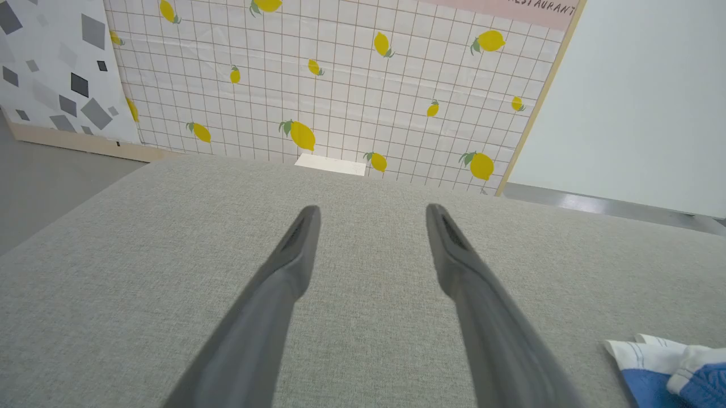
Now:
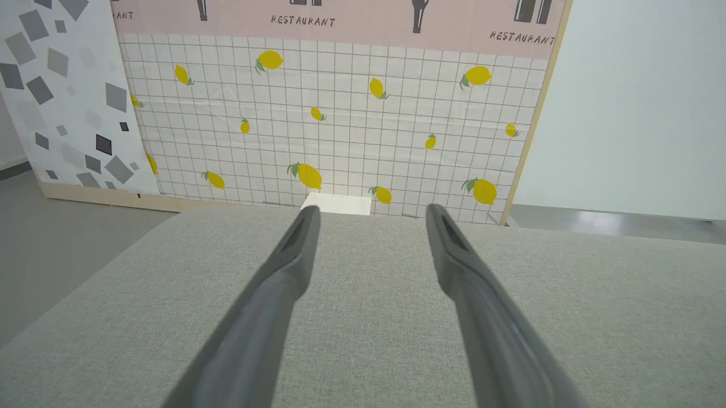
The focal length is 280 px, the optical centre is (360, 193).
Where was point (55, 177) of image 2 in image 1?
[27, 117]
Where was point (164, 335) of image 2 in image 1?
[138, 284]
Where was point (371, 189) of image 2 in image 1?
[366, 155]
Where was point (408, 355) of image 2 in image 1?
[413, 319]
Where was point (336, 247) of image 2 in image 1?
[334, 205]
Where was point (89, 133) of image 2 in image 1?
[63, 71]
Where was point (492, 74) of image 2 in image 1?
[506, 41]
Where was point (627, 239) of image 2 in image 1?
[627, 220]
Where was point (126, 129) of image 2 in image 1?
[104, 69]
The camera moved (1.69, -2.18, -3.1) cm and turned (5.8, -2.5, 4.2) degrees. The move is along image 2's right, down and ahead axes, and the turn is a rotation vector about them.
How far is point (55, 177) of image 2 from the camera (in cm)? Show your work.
In image 1: (27, 117)
Lens distortion: too large to triangulate
Depth by eye ≈ 105.0 cm
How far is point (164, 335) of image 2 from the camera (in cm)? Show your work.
In image 1: (138, 284)
Lens distortion: small
Without the rotation = (138, 284) rotated by (-5.8, 2.5, -4.2) degrees = (157, 329)
Shift in x = 157 - 164 = -7 px, too small to triangulate
Depth by eye ≈ 24.3 cm
